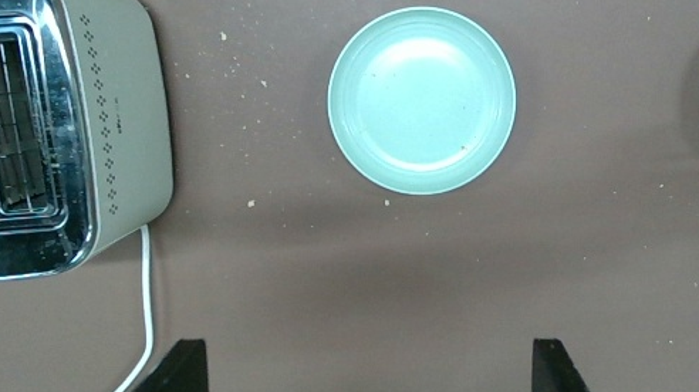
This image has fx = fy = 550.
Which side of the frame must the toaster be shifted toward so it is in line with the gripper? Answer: right
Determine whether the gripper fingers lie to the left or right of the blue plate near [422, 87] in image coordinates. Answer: left
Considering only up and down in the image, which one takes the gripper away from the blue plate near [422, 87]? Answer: down
